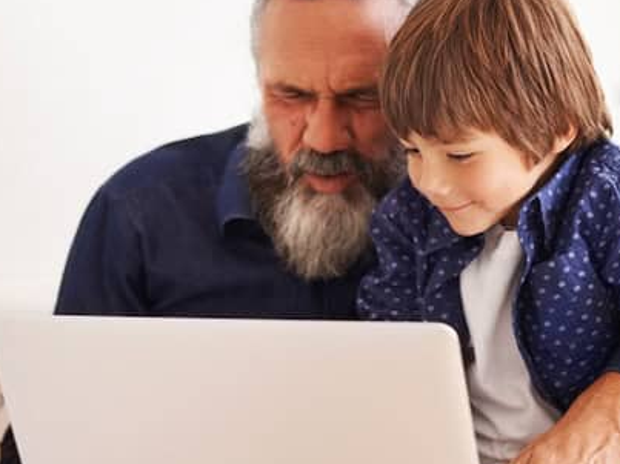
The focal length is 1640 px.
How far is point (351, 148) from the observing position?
191 centimetres

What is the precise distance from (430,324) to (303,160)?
683mm

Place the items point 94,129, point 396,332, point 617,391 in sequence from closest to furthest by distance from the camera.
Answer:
point 396,332, point 617,391, point 94,129

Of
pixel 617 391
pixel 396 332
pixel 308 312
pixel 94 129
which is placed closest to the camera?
pixel 396 332

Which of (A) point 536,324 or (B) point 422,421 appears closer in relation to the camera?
(B) point 422,421

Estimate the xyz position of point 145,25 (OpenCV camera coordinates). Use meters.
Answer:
(-0.26, -0.32, 2.56)

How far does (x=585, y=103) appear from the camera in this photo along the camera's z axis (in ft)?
5.28

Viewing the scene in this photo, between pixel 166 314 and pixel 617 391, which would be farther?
pixel 166 314

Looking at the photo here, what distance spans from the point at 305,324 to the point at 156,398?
0.16 metres

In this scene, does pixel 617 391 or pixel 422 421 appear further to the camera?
pixel 617 391

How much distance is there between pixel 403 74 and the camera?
63.0 inches

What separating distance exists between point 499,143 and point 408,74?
111 mm

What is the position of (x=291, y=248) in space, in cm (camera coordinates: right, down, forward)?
(-2, 2, 192)

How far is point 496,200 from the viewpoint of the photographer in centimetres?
161

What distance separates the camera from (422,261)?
1730 mm

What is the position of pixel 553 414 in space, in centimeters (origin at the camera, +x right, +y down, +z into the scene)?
(25, 18, 166)

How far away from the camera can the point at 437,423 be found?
1.30 meters

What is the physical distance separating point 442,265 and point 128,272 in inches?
18.3

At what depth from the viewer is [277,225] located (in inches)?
76.5

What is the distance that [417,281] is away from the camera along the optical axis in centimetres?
175

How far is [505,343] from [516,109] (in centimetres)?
26

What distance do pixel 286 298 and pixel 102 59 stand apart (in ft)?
2.43

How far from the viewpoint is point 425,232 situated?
1753 mm
